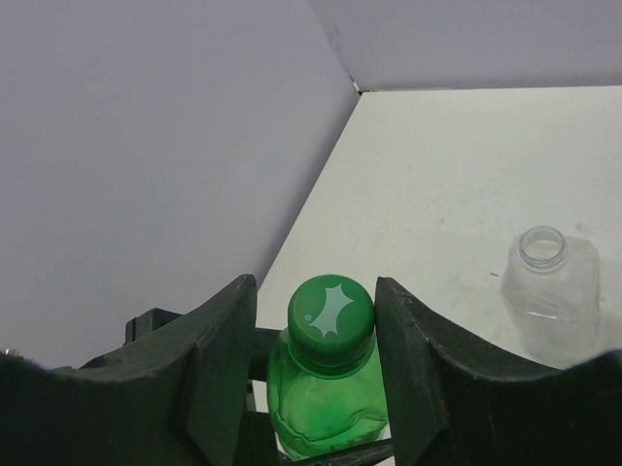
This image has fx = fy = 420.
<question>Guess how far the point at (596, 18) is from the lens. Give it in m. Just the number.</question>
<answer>0.568</answer>
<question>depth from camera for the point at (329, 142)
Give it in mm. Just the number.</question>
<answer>894</answer>
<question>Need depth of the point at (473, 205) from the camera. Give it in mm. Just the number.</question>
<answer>654</answer>
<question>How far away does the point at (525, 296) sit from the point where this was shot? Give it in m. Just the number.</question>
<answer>0.387</answer>
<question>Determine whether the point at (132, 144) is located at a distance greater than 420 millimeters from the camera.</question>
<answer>yes</answer>
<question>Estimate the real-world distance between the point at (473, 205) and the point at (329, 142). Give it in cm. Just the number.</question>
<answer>35.4</answer>
